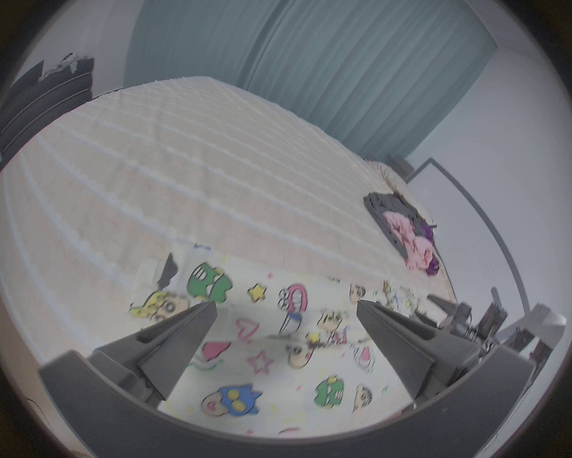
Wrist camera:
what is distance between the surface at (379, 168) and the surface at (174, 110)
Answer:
137.6 cm
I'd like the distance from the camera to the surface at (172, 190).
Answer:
20.4 cm
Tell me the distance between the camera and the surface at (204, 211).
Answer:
21.4 cm
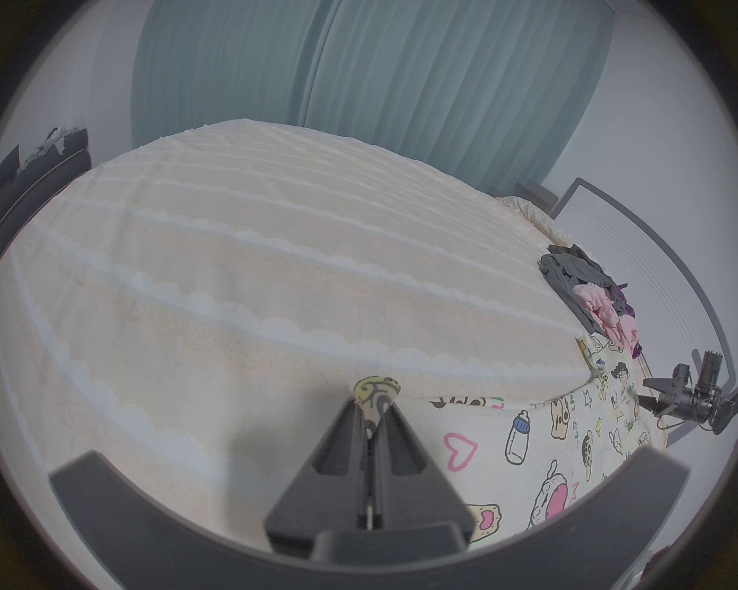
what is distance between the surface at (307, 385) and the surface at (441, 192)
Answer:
57.5 cm
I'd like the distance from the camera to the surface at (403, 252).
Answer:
21.0 cm
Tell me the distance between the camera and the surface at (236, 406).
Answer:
7.7 cm
